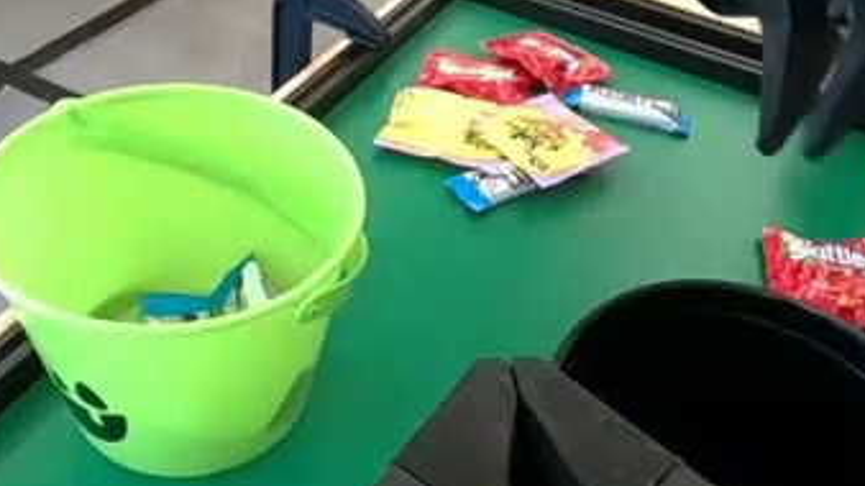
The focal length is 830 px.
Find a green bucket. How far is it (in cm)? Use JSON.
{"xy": [159, 180], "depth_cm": 38.7}
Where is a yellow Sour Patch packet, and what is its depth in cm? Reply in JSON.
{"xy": [431, 131], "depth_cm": 54.8}
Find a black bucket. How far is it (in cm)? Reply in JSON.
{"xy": [830, 443], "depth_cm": 31.4}
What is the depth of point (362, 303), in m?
0.442
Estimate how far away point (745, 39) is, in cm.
68.5
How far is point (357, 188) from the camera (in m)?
0.329
